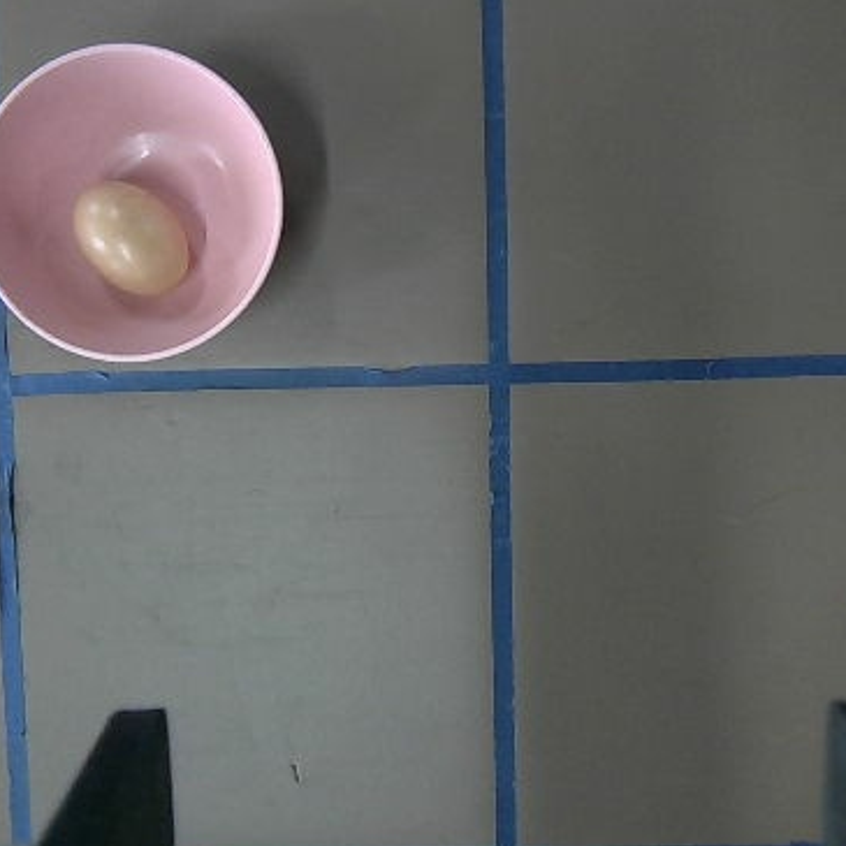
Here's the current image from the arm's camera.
How much does the wrist need to advance for the fingertips to be even with the pink bowl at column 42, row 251? Report lengths in cm.
=> The along-axis distance from the fingertips to the pink bowl works out to 34.1cm.
Left or right of the claw is the pink bowl?
=> The pink bowl is positioned to the gripper's left.
The pink bowl relative to the end effector axis, up/down, as seen from the wrist camera? Report lengths in cm.
=> In the wrist view, the vertical jog that puts the tool tip in line with the pink bowl is 6.6cm up.
